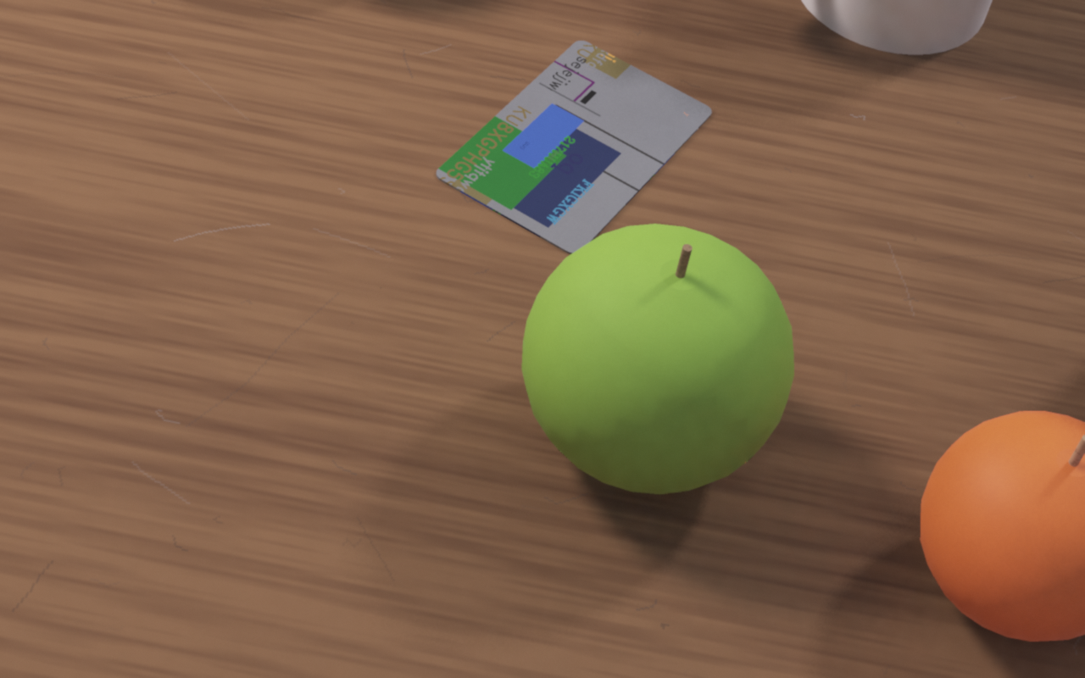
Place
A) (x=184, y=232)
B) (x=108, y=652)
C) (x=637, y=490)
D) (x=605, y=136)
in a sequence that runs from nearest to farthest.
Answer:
(x=108, y=652) → (x=637, y=490) → (x=184, y=232) → (x=605, y=136)

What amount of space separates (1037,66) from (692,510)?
0.242m

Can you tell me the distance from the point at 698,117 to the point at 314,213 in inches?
5.30

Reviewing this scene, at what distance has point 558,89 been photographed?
2.002ft

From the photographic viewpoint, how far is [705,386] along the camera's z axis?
463mm

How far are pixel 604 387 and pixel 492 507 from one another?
2.22 inches

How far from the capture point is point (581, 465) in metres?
0.486

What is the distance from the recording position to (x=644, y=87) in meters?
0.616

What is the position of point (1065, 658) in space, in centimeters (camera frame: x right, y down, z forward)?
(13.9, 8.5, 49.1)

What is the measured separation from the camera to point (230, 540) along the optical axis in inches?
19.00

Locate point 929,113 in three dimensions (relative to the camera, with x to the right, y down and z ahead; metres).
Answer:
(0.131, -0.076, 0.627)

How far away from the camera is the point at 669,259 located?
474mm

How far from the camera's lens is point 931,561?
0.481 m

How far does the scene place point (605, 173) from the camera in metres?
0.587

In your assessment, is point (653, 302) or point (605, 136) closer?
point (653, 302)

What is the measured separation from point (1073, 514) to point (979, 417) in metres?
0.089

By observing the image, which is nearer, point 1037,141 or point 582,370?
point 582,370
